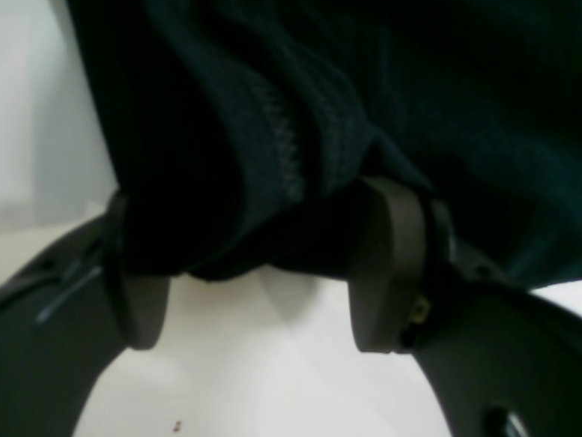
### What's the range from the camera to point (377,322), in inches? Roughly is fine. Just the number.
3

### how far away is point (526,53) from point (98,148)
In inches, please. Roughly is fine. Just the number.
5

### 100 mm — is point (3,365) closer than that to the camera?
Yes.

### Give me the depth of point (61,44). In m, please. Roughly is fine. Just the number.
0.12

